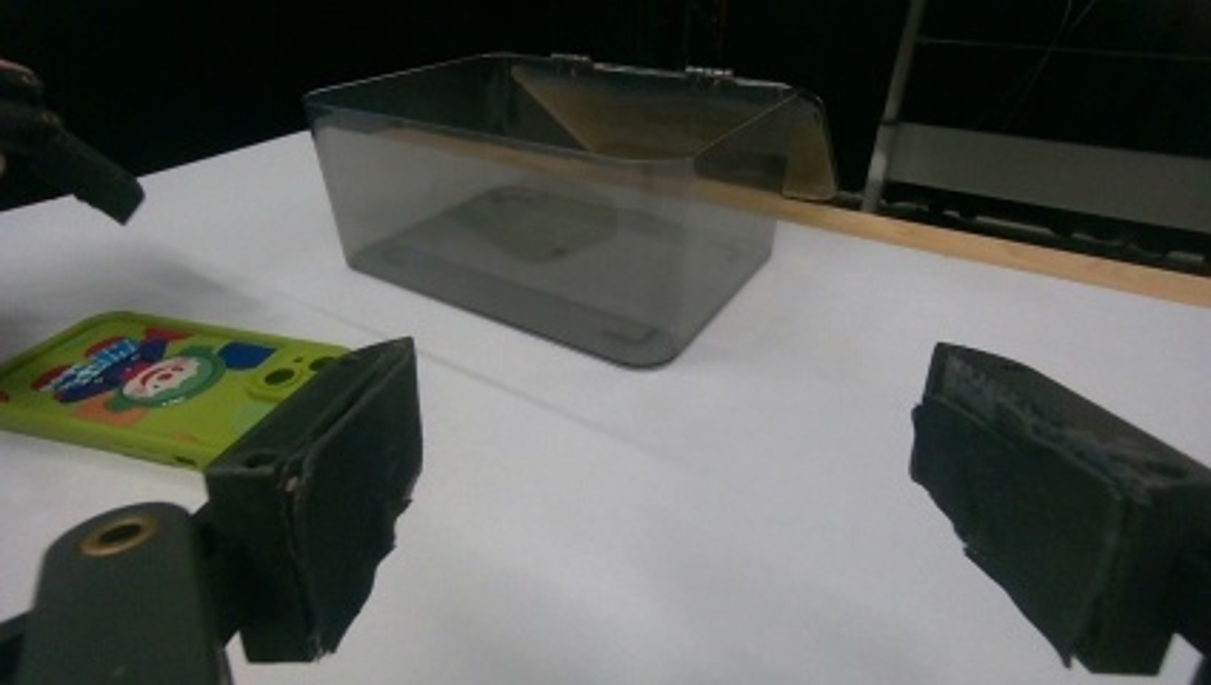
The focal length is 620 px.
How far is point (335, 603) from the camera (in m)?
0.071
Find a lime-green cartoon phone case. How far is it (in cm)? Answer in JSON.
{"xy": [144, 386], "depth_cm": 26.0}
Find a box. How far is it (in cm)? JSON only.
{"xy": [535, 178], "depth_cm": 26.2}
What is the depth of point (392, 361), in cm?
8.8
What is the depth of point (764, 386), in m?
0.277
